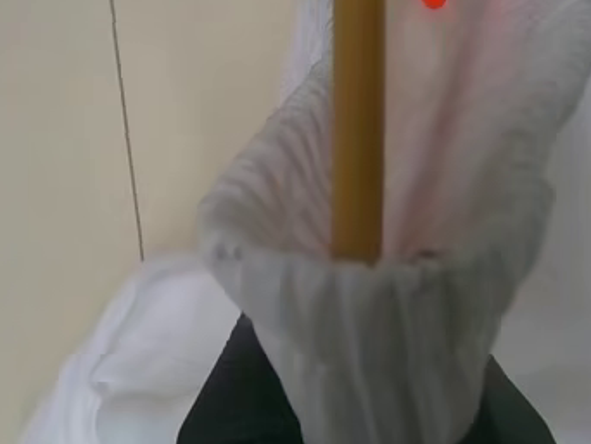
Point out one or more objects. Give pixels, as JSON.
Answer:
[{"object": "thin yellow-tan wire hanger", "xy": [358, 9]}]

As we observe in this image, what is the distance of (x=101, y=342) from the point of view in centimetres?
25.0

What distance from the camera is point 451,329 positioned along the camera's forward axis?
6.7 centimetres

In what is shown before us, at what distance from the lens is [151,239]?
0.281m

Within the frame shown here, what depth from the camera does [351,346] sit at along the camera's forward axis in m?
0.064

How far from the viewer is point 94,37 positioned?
31.4cm

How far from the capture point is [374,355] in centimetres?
6.5
